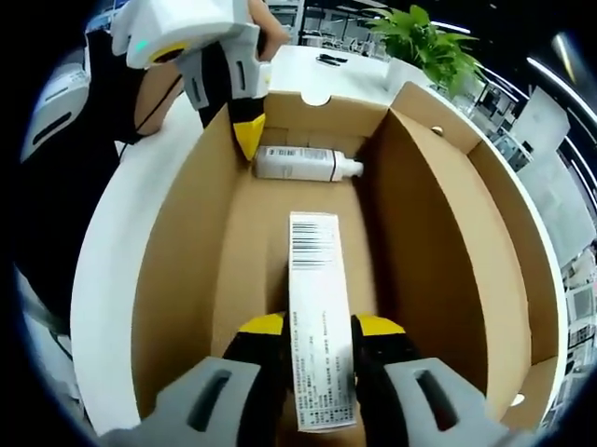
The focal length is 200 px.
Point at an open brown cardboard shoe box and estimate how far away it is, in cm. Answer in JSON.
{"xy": [439, 242], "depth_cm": 10.6}
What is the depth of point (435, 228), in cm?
11.1
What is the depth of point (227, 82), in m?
0.115
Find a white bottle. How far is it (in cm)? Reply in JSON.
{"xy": [303, 164], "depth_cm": 18.7}
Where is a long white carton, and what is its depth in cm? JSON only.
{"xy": [315, 308], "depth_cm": 8.4}
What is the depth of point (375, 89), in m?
0.468
